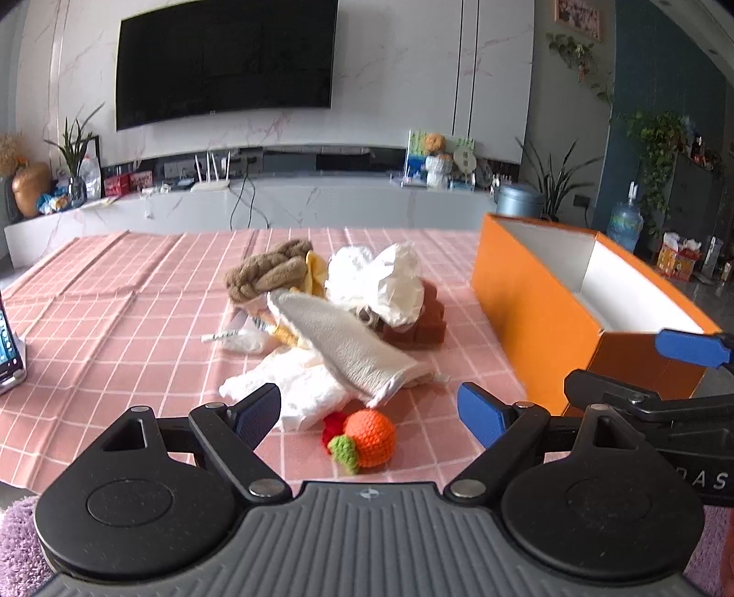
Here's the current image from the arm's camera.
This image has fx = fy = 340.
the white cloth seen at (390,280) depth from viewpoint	31.1 cm
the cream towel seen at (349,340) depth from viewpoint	27.1 cm
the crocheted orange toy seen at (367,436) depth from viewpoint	22.0 cm
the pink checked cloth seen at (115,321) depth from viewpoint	36.2 cm
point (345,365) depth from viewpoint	24.8 cm
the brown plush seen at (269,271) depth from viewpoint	38.9 cm
